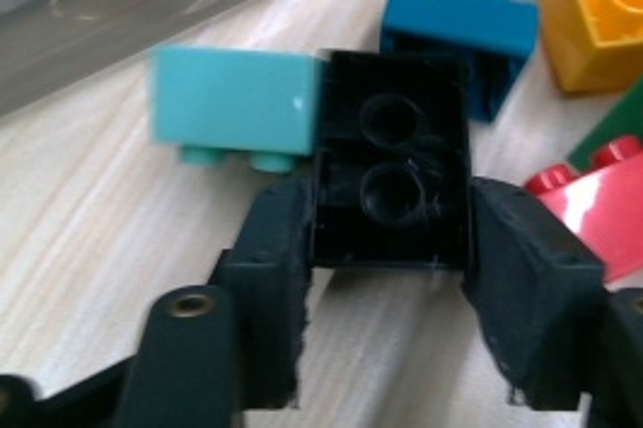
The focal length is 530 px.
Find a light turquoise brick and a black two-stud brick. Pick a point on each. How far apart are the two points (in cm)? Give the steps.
Light turquoise brick: at (233, 102), depth ≈ 10.3 cm
Black two-stud brick: at (390, 148), depth ≈ 9.5 cm
Offset in the image plane ≈ 3.2 cm
Depth offset = 10.3 − 9.5 = 0.8 cm
Total distance = √(offset in the image plane² + depth offset²) = √(3.2² + 0.8²) = 3.3 cm
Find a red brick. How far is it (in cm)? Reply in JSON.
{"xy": [639, 206], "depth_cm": 9.5}
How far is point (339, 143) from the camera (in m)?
0.096
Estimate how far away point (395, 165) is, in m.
0.091
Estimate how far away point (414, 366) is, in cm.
11.4
